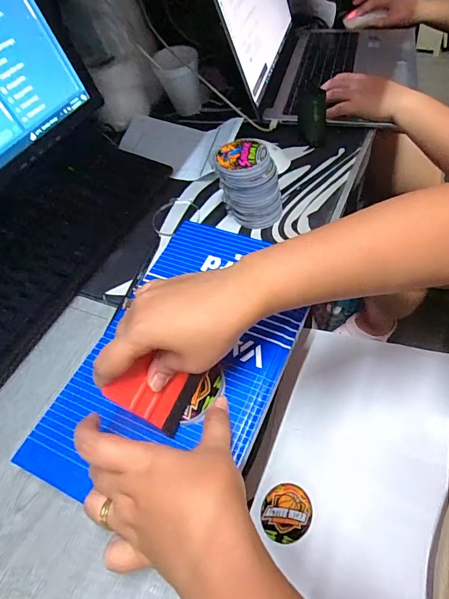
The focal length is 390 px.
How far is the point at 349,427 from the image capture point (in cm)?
48.9

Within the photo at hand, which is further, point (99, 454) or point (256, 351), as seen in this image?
point (256, 351)

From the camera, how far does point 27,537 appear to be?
0.345 m

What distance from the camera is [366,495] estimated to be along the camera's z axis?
456mm

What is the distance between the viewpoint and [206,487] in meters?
0.250

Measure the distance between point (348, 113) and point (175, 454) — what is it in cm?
52.2

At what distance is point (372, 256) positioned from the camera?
0.930 feet

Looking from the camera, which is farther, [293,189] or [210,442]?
[293,189]

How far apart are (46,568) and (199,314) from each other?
22.2 cm

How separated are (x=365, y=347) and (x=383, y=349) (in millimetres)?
23

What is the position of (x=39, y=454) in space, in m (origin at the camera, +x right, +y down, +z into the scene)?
(-0.147, 0.123, 0.355)

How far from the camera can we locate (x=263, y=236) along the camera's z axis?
1.601 feet

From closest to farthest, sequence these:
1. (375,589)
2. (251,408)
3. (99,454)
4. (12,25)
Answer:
(99,454), (251,408), (375,589), (12,25)

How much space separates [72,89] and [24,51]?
71mm

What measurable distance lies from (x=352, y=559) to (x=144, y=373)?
308mm

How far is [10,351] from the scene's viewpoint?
44.6 cm

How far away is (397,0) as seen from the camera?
2.285 feet

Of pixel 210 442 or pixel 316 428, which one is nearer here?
pixel 210 442

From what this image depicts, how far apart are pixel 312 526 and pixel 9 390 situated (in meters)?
0.354

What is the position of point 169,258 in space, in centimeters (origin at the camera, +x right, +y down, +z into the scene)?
(-5.8, -5.0, 44.8)

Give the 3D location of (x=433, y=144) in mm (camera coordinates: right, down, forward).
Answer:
(300, -221, 504)

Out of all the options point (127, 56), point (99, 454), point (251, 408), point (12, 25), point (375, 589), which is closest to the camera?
point (99, 454)

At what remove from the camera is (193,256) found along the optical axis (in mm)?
445
